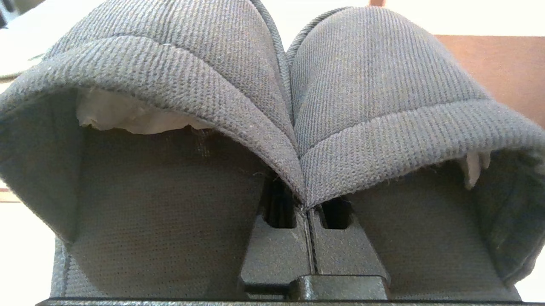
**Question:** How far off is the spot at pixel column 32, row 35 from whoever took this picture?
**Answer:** 743 mm.

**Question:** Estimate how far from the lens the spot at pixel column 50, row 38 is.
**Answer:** 724 mm.

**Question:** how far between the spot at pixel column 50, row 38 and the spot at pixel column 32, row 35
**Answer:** 66 mm.

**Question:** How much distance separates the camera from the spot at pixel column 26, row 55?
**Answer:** 739 mm.

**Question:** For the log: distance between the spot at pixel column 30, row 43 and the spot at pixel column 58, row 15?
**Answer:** 111 mm.

